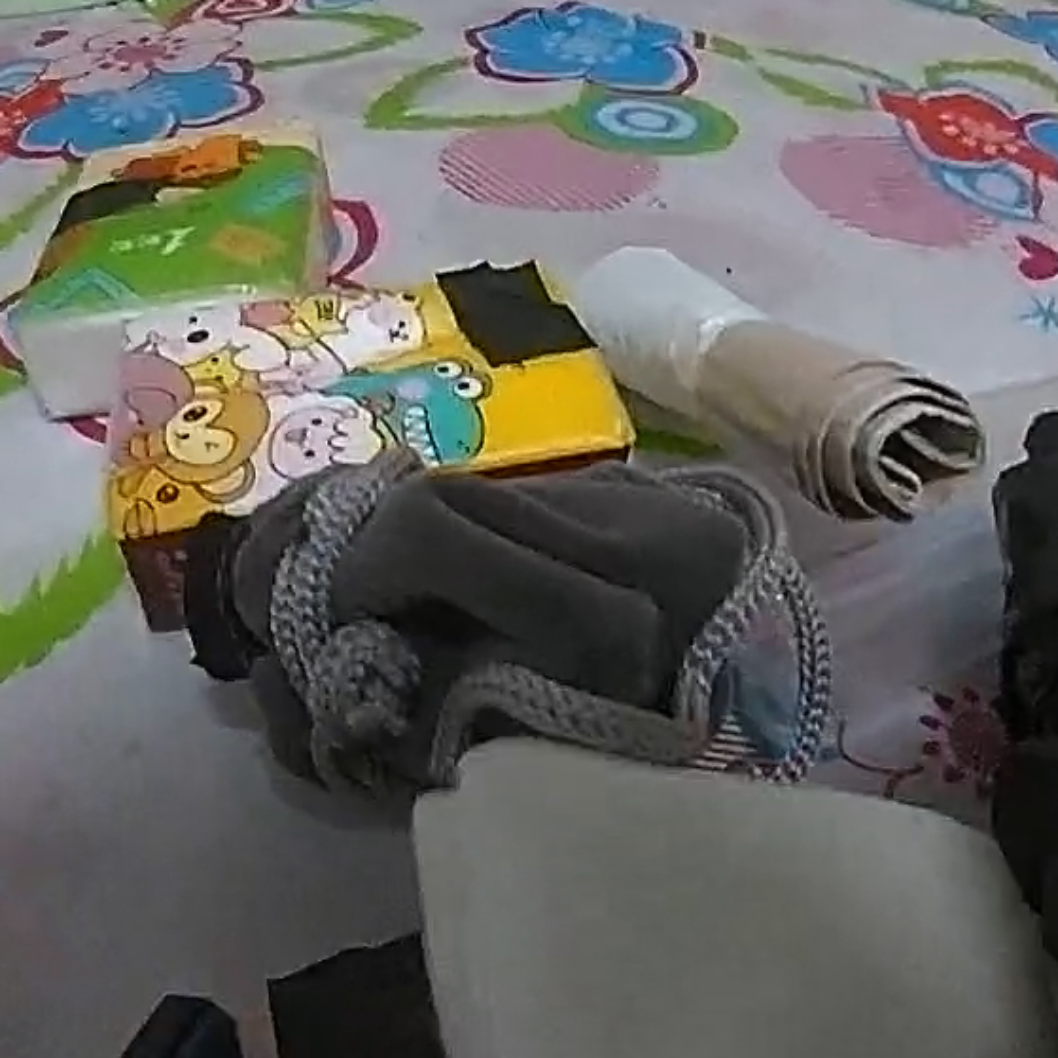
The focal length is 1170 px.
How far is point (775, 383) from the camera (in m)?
0.144
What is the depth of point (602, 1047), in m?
0.082
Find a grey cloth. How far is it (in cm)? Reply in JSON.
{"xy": [430, 616], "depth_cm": 11.0}
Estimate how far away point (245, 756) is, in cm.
14.6
